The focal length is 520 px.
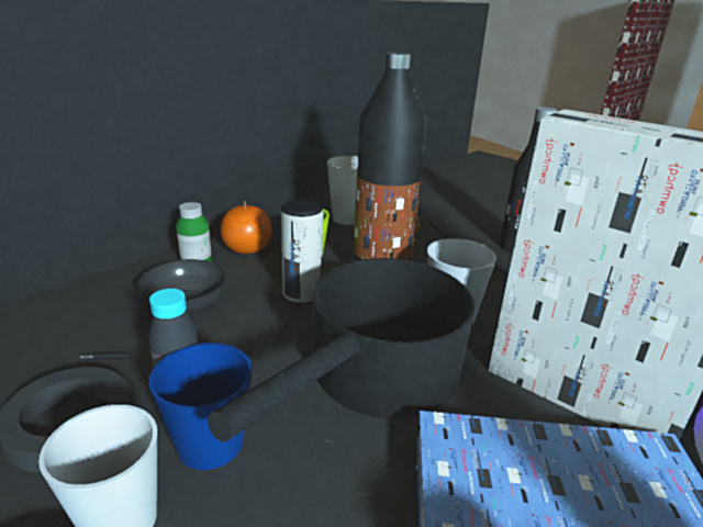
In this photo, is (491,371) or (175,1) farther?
(175,1)

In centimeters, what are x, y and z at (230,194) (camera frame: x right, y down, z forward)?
(-21.5, -12.2, 91.4)

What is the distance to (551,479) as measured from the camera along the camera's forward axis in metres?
0.42

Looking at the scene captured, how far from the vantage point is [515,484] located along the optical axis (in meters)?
0.41

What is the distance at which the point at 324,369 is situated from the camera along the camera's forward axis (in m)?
0.43

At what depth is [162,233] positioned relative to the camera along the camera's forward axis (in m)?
0.84

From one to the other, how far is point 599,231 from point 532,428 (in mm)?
187

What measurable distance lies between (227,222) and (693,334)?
602 mm

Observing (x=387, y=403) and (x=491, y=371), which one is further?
(x=491, y=371)

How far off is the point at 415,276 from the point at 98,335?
0.39 m

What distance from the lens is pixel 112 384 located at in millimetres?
510

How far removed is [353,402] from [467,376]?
0.14 metres

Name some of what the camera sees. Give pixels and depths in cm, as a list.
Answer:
- cup [102,458]: 40.9 cm
- bottle [389,166]: 65.7 cm
- bowl [186,280]: 71.5 cm
- can [301,248]: 65.4 cm

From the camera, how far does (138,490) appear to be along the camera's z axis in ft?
1.20

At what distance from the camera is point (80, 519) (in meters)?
0.36

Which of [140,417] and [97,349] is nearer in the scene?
[140,417]

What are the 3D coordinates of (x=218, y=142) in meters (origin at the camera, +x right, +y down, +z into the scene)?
(-0.222, -0.202, 0.858)

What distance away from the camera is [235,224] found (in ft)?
2.55
